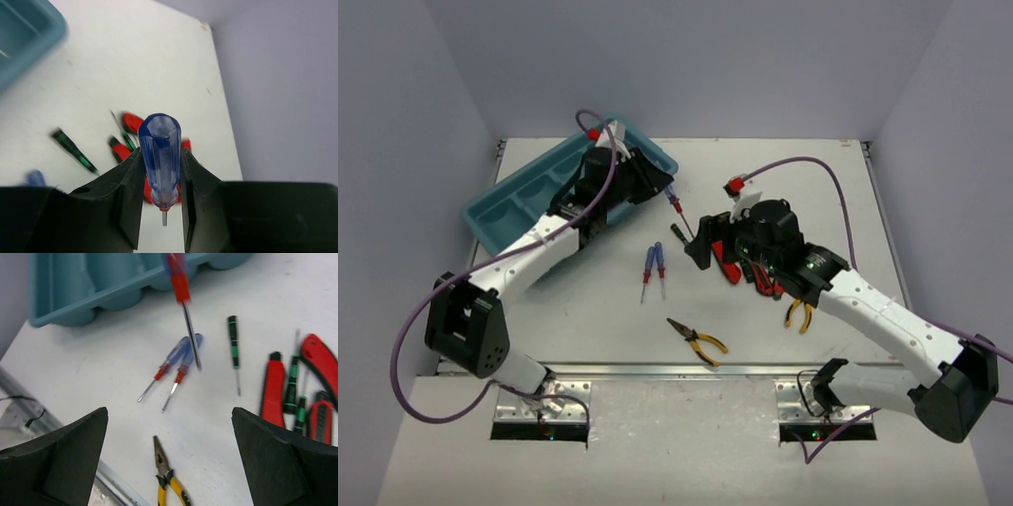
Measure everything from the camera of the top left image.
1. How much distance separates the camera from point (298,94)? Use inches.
24.6 in or so.
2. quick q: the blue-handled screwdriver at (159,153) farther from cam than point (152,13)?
no
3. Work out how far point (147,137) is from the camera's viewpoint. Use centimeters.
11.0 cm, roughly.
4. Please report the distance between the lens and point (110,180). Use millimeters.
Estimated at 86 mm.
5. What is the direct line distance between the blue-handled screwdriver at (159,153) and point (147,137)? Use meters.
About 0.012 m, straight-line.
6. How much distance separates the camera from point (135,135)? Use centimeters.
43.3 cm from the camera.
